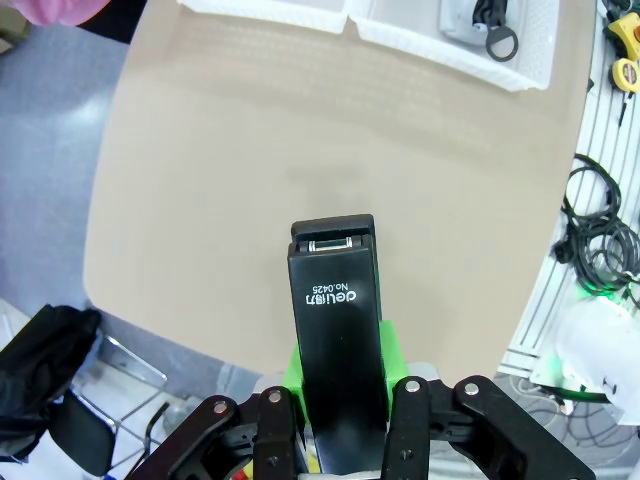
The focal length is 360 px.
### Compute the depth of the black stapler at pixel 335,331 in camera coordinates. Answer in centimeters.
Depth: 11.4cm.

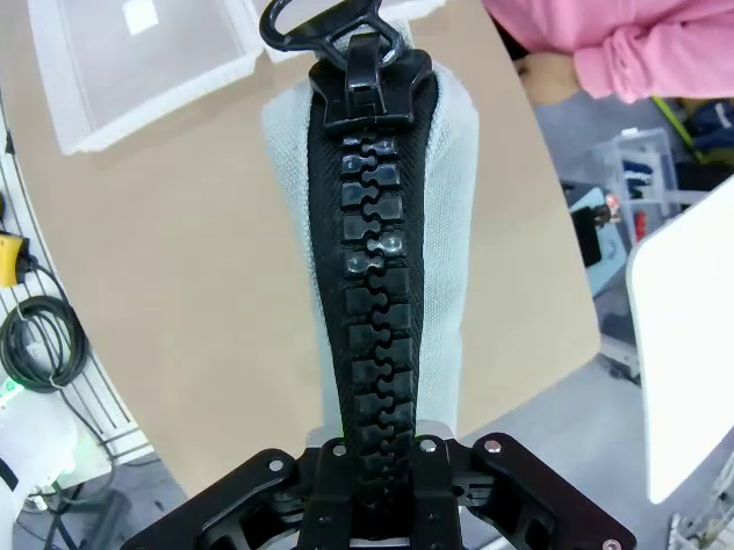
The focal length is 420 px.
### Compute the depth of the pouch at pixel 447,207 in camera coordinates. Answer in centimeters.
Depth: 11.3cm.

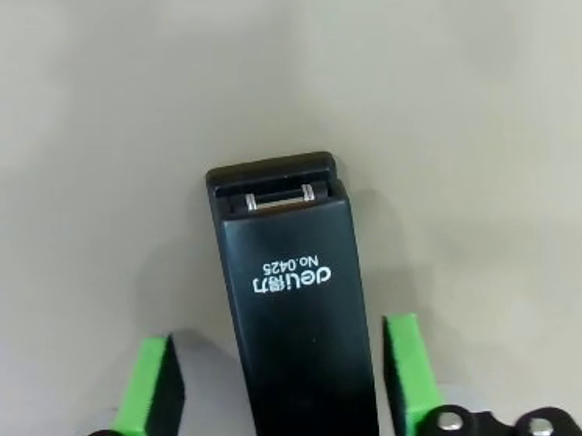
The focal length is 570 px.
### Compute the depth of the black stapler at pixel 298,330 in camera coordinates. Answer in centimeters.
Depth: 11.6cm.

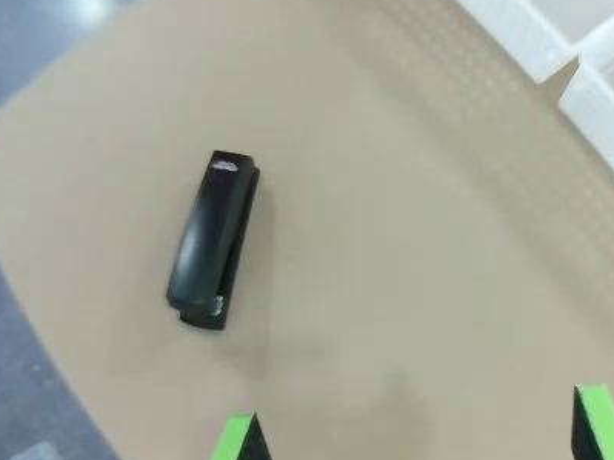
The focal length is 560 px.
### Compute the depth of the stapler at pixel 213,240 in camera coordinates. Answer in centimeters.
Depth: 34.9cm.

